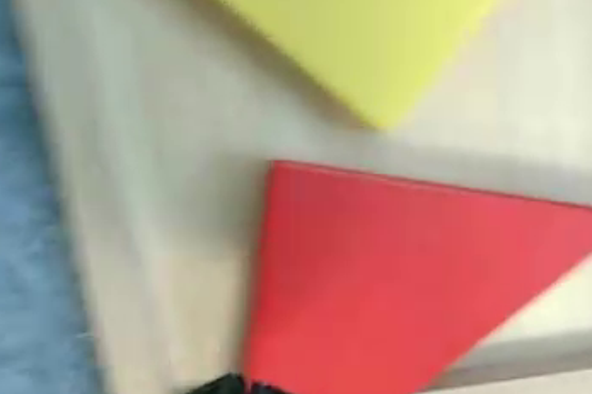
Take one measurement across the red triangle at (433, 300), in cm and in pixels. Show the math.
Physical size: about 4.0 cm
Opposite edges: (420, 390), (451, 186)
Size in pixels = sqrt((451 - 420)^2 + (390 - 186)^2) = 206 px
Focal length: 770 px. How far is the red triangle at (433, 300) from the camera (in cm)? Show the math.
Distance = focal length * physical size / size in pixels = 770 * 4.0 / 206 = 15.0 cm
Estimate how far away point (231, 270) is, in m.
0.147
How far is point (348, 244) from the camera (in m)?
0.143
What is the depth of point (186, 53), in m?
0.136
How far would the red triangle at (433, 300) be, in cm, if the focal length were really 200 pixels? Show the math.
Distance = focal length * physical size / size in pixels = 200 * 4.0 / 206 = 3.9 cm
